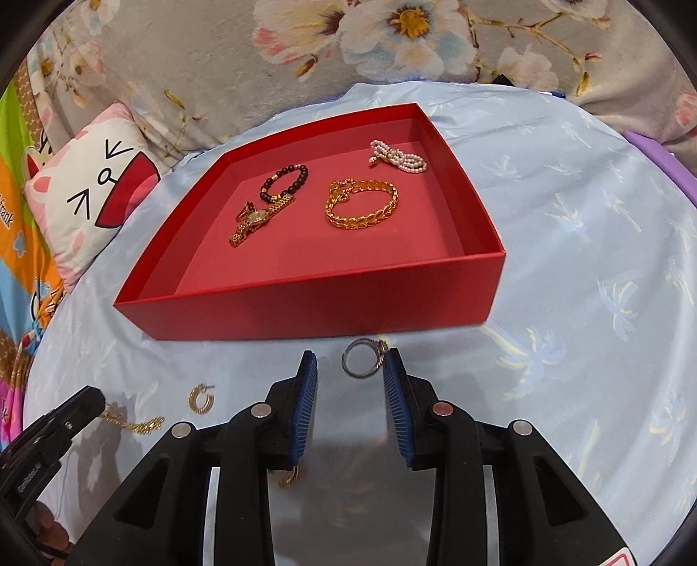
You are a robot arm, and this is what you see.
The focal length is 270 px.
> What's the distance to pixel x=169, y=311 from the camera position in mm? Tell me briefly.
Somewhere near 136mm.
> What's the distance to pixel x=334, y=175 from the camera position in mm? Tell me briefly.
Somewhere near 258mm.
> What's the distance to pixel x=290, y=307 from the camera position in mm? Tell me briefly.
Somewhere near 122mm.
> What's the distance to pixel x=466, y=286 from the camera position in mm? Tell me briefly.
Somewhere near 103mm.
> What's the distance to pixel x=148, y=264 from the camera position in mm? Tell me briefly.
Somewhere near 179mm.
